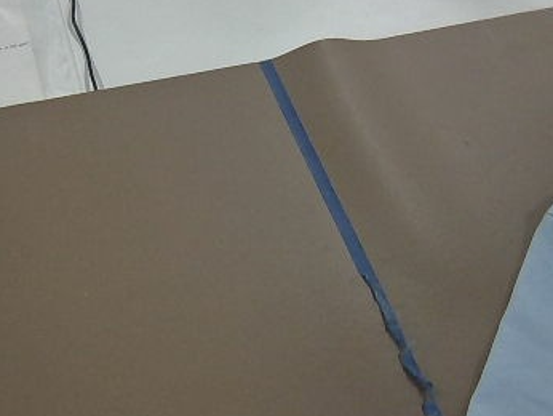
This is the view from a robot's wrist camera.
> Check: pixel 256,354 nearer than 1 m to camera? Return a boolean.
True
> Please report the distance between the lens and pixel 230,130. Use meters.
The estimated depth of pixel 230,130 from the camera is 0.538 m.
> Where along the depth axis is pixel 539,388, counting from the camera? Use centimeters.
From the viewpoint of this photo, pixel 539,388 is 46.8 cm away.
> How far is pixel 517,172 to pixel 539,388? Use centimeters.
The actual distance between pixel 517,172 and pixel 539,388 is close to 16.6 cm.
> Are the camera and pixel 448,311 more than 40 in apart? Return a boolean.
False
